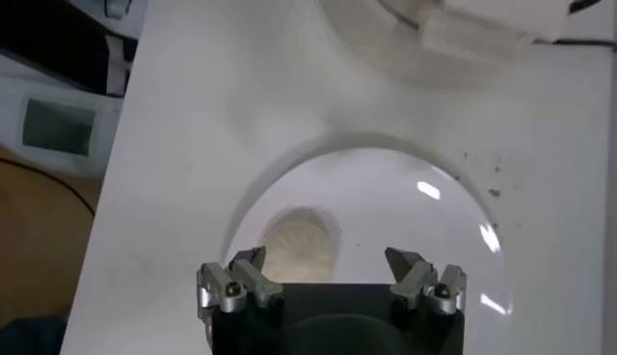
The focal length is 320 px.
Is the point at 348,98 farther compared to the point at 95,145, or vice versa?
the point at 95,145

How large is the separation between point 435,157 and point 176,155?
29.8cm

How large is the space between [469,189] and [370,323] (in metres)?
0.298

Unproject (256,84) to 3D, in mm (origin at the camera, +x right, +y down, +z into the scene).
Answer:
(-64, -109, 366)

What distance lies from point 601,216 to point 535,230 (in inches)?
3.62

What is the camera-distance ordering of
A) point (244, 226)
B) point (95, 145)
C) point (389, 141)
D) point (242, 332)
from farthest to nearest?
point (95, 145)
point (389, 141)
point (244, 226)
point (242, 332)

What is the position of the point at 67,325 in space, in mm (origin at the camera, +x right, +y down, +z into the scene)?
(-246, 148, 316)

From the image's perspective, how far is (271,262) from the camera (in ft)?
1.090

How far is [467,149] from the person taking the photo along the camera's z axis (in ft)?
1.259

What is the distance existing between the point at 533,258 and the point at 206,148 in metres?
0.406

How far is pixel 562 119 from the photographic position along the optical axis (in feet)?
1.320

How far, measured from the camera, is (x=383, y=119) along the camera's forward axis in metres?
0.377

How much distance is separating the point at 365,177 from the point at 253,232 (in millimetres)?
137

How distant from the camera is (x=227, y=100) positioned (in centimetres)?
36.0

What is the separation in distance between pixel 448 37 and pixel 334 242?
0.225m

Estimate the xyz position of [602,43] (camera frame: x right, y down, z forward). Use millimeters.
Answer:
(389, -181, 422)

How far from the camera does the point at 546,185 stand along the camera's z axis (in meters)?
0.389

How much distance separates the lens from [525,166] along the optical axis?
389 mm

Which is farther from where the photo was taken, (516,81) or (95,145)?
(95,145)

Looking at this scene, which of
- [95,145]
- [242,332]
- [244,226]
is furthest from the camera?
[95,145]

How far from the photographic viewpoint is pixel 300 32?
0.379 m

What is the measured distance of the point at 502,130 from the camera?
39.2 centimetres

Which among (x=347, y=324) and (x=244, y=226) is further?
(x=244, y=226)
